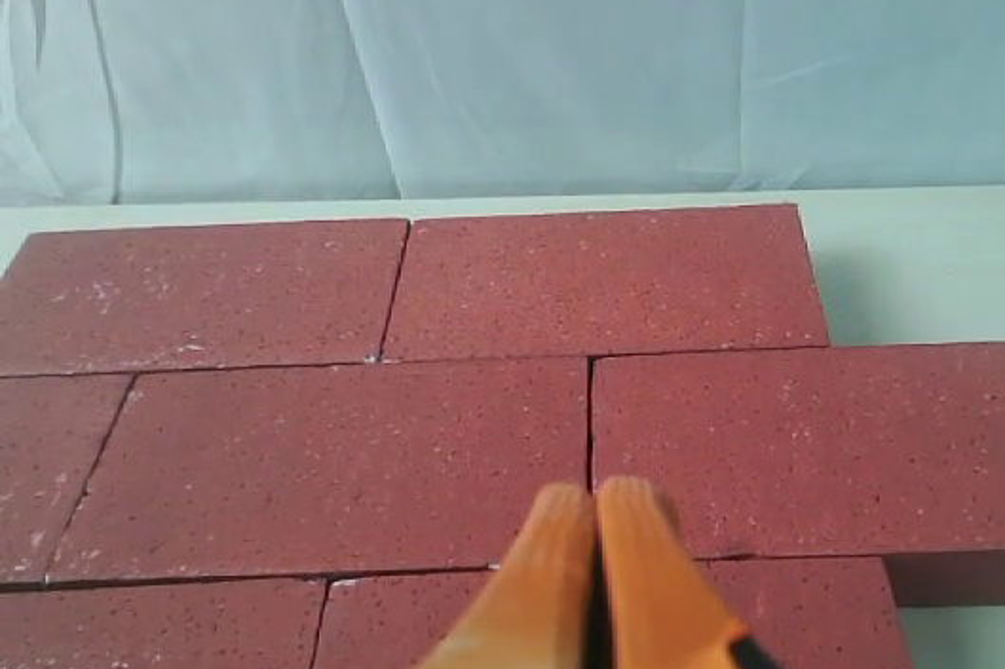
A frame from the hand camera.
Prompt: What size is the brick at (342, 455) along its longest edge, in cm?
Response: 23.7 centimeters

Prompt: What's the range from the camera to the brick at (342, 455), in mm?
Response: 453 millimeters

